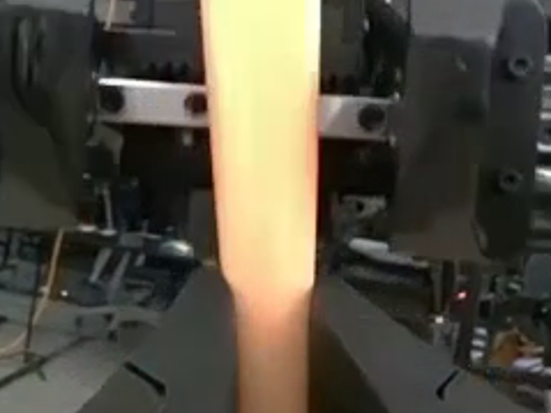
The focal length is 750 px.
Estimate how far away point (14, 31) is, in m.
0.163
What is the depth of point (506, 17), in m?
0.151
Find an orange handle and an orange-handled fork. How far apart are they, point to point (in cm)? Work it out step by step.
Orange handle: at (259, 404), depth ≈ 9.5 cm
Orange-handled fork: at (259, 33), depth ≈ 9.2 cm
Gap in the image plane ≈ 4.7 cm
Depth gap = 9.5 − 9.2 = 0.3 cm
Straight-line distance = √(gap in the image plane² + depth gap²) = √(4.7² + 0.3²) = 4.7 cm
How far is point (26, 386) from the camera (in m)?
3.882
